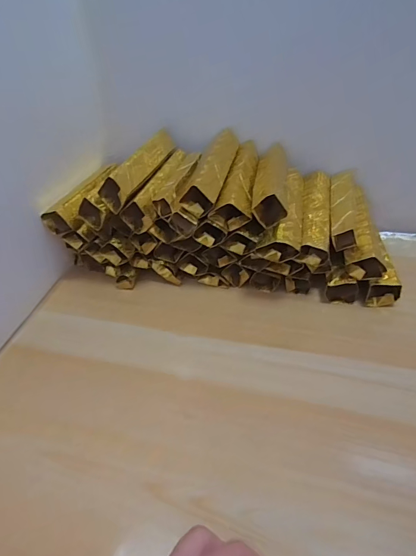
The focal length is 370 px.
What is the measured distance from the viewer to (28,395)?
13.42 inches

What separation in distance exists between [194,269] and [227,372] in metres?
0.136

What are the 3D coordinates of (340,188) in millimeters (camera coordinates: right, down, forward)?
(147, -100, 417)

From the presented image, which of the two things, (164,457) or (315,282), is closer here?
(164,457)

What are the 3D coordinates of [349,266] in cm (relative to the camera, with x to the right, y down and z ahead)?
(13.9, -1.2, 37.0)

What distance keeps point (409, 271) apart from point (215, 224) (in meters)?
0.227

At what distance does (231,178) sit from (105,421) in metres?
0.261

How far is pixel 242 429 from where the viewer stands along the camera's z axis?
0.296 metres

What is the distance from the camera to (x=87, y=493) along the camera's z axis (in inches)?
10.81

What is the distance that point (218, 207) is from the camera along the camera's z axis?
359 mm

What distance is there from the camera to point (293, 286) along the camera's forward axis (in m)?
0.406

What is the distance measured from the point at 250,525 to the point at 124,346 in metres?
0.194

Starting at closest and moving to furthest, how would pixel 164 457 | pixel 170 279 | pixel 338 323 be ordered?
pixel 164 457 < pixel 338 323 < pixel 170 279

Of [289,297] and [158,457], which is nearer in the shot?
[158,457]

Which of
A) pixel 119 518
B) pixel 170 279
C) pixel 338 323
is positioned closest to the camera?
pixel 119 518

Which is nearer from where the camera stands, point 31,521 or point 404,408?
point 31,521

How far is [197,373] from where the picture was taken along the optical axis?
0.335 metres

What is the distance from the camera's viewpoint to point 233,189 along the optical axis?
37.0cm

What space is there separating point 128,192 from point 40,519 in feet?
0.923

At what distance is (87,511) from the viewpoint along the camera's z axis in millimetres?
265

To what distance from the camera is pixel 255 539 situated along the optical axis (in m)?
0.241

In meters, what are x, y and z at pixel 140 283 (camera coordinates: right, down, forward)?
(-0.081, 0.006, 0.445)

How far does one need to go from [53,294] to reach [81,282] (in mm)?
35
